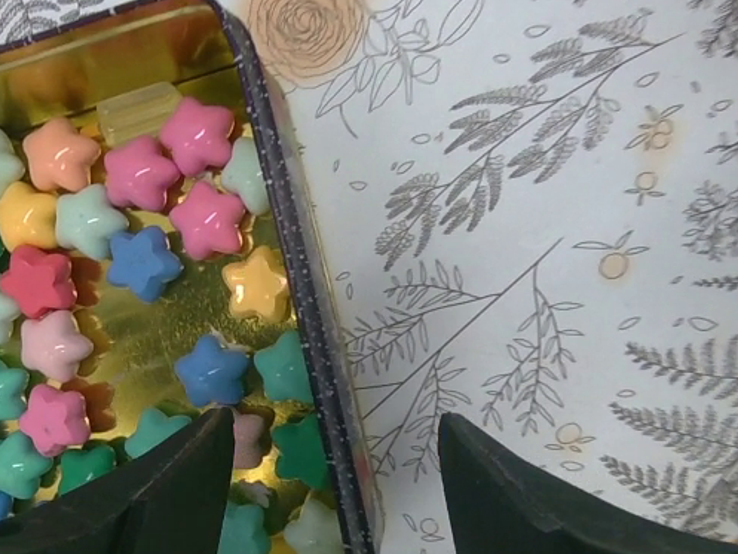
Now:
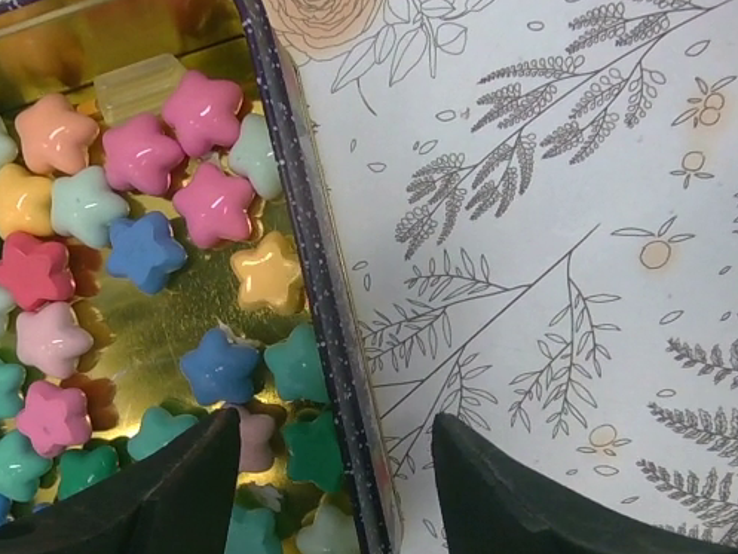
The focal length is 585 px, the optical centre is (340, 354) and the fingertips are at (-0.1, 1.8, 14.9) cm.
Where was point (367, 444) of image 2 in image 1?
[348, 438]
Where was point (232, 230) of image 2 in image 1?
[224, 244]
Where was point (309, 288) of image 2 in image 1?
[294, 295]
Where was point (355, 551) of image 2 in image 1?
[338, 542]
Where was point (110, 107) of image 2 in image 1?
[112, 130]
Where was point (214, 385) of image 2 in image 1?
[207, 387]
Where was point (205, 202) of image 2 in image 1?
[199, 218]
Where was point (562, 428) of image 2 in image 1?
[531, 427]
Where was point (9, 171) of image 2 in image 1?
[16, 188]
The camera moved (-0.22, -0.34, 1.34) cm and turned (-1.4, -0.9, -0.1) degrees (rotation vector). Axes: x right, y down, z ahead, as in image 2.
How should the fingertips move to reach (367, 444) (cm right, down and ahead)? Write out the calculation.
In image 1: (348, 438)
Lens distortion: small
With the camera's turn undone = (348, 438) rotated by (1.4, 0.9, 0.1) degrees = (357, 424)
Parallax in y = 424 - 444 = -20 px
Pixels from centre = 424 - 354 = 70 px
Depth = (focal length * move down - pixels from centre * move ahead) / parallax = (585 * (-0.34) - 70 * 1.34) / (-20) = (-198.9 - 93.8) / (-20) = -292.7 / (-20) = 14.6 cm
Right of the camera = (x - centre x) * depth / focal length = (367 - 340) * 14.6 / 585 = 0.7 cm
Down from the camera = (y - centre y) * depth / focal length = (444 - 354) * 14.6 / 585 = 2.2 cm
Offset = (right, down, depth) - fingertips = (0.7, 2.2, 14.6) - (-0.1, 1.8, 14.9) = (0.8, 0.4, -0.3) cm
Between the fingers? yes
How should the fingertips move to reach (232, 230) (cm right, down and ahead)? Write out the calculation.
In image 1: (224, 244)
Lens distortion: small
With the camera's turn undone = (224, 244) rotated by (1.4, 0.9, 0.1) degrees = (233, 229)
Parallax in x = 233 - 232 = 1 px, too small to triangulate
Depth: about 17.0 cm
Right of the camera = (x - centre x) * depth / focal length = (232 - 340) * 17.0 / 585 = -3.1 cm
Down from the camera = (y - centre y) * depth / focal length = (230 - 354) * 17.0 / 585 = -3.6 cm
Offset = (right, down, depth) - fingertips = (-3.1, -3.6, 17.0) - (-0.1, 1.8, 14.9) = (-3.0, -5.4, 2.1) cm
Between the fingers? no
